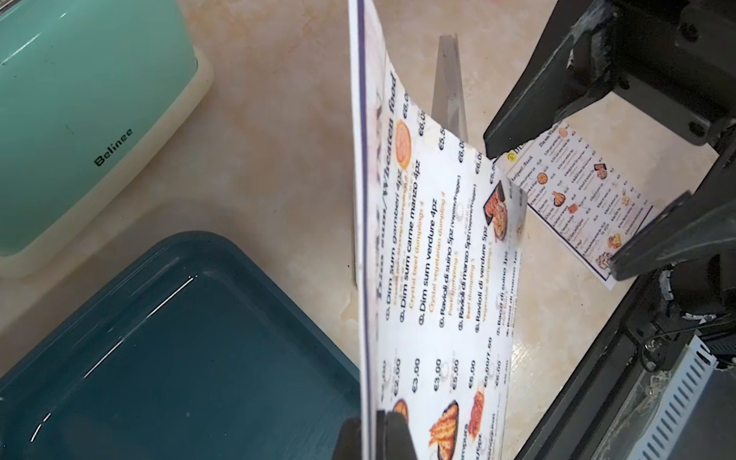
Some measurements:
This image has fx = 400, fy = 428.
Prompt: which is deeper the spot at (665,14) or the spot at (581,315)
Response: spot at (581,315)

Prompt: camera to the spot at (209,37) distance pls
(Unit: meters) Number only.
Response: 0.484

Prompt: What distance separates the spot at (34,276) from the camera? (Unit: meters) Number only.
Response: 0.383

